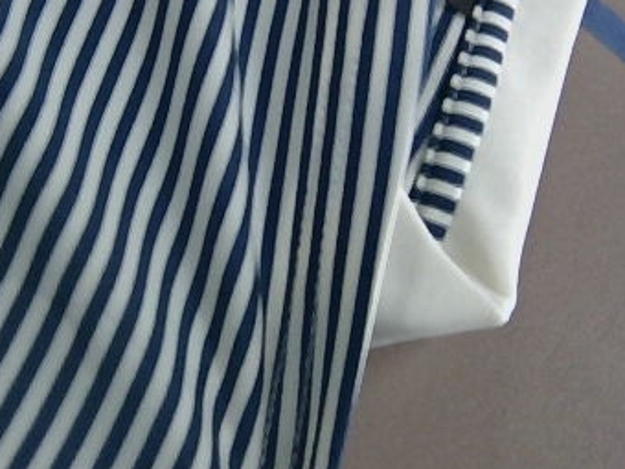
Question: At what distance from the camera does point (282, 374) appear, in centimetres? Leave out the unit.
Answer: 17.7

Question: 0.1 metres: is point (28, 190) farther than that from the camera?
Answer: yes

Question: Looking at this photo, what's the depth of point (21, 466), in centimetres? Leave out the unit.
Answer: 16.1

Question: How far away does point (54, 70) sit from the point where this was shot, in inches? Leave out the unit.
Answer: 6.5

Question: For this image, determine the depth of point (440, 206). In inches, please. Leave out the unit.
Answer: 7.9

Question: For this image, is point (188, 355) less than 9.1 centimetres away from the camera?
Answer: no

